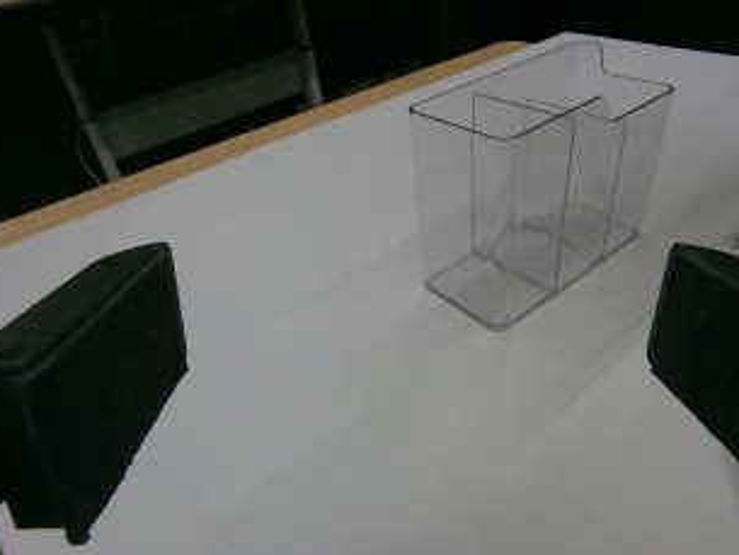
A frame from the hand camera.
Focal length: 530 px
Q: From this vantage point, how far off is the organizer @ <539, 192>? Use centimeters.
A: 22.7
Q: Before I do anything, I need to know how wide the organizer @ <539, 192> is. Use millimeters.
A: 135
